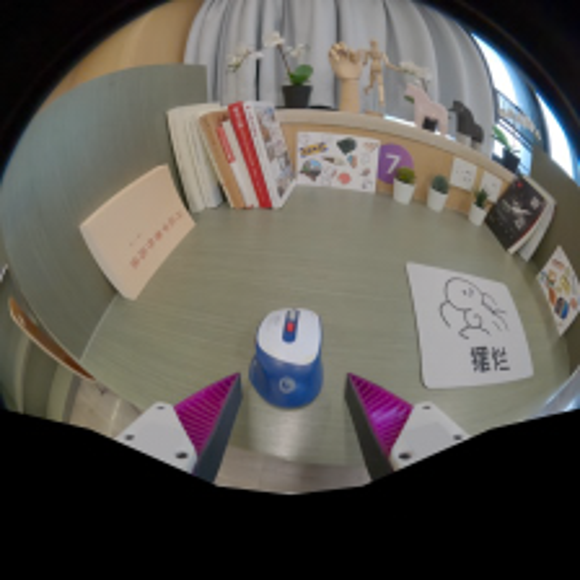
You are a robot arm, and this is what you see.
Input: The point at x=322, y=304 is how far from the point at x=335, y=141 (centimeters)?
Output: about 43.8 cm
Input: Not the pixel distance, the real one: how far is the point at x=441, y=208 from the point at x=112, y=211 (centimeters)?
Output: about 72.1 cm
Input: Depth estimate for the point at x=122, y=368, please. [centimeters]
Output: about 21.7 cm
Input: Say the depth of the point at x=200, y=327. [centimeters]
Output: about 26.4 cm
Input: Depth to the point at x=441, y=208, please. [centimeters]
Output: about 48.0 cm
Input: What's the 3D distance the point at x=200, y=327 to the point at x=104, y=348 (centimeters)?
Output: about 16.5 cm
